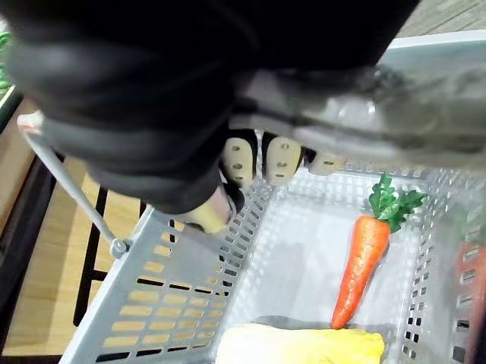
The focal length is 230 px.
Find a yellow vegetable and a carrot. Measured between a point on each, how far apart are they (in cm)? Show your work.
Yellow vegetable: pixel (335, 348), depth: about 22.5 cm
Carrot: pixel (372, 231), depth: about 27.3 cm
Gap across the image: about 12.5 cm
Depth gap = 27.3 - 22.5 = 4.8 cm
Distance = sqrt(gap across the image^2 + depth gap^2) = sqrt(12.5^2 + 4.8^2) = 13.4 cm
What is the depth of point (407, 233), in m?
0.277
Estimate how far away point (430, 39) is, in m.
0.161
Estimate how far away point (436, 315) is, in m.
0.169
